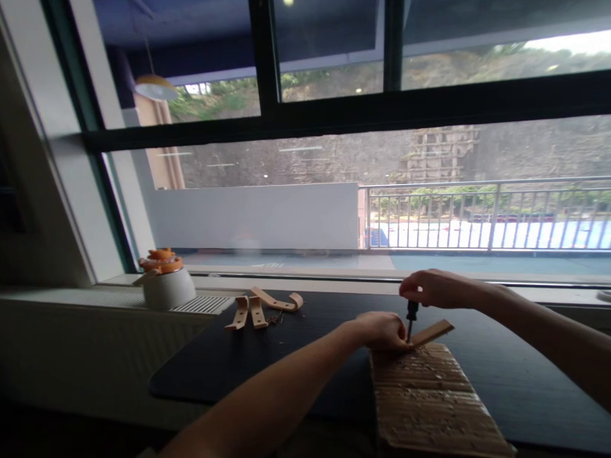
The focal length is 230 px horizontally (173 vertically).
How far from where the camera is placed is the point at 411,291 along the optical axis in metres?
0.330

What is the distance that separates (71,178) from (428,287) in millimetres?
1123

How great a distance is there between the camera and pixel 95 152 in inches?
34.00

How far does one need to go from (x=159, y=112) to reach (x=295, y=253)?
398.2 centimetres

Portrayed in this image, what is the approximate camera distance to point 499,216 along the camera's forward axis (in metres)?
2.737

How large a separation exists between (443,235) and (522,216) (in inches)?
38.79

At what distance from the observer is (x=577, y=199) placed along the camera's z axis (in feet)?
8.792

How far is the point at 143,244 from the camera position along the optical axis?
1076mm

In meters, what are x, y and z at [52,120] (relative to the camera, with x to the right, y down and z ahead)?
(-0.764, -0.437, 0.770)

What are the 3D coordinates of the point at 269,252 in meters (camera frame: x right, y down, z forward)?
(-0.173, 0.152, 1.140)

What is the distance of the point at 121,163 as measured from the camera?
38.69 inches

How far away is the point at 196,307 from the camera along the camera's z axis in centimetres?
65.2

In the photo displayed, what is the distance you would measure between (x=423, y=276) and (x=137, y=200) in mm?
1176

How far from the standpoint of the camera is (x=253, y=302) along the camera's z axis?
0.597 meters

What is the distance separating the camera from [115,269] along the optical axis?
958mm

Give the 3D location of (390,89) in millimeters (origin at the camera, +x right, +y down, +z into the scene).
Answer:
(229, -492, 610)
